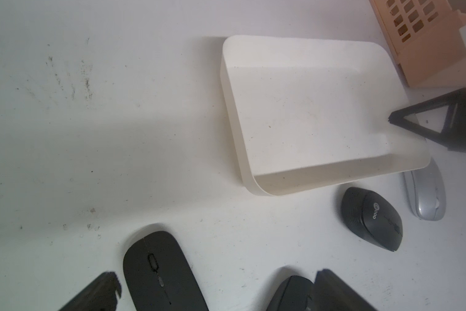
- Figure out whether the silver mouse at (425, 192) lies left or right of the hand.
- The silver mouse at (425, 192) lies to the gripper's right.
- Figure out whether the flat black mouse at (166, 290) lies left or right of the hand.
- The flat black mouse at (166, 290) lies to the gripper's left.
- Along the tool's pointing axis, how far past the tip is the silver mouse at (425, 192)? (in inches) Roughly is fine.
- Ignoring sideways offset, the silver mouse at (425, 192) is ahead of the fingertips along the approach axis by 8 inches.
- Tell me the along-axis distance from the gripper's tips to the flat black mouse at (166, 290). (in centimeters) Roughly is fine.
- Measured along the approach axis, the fingertips are short of the flat black mouse at (166, 290) by 6 centimeters.
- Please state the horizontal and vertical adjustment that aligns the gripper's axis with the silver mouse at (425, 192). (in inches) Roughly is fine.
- The sideways and vertical offset from the gripper's axis to the silver mouse at (425, 192) is 12 inches right and 4 inches down.
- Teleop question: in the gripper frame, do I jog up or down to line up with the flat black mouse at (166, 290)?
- In gripper coordinates, pointing straight at the flat black mouse at (166, 290) requires the gripper to move down.
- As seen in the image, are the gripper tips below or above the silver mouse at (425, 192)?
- The gripper tips appear below the silver mouse at (425, 192) in the image.
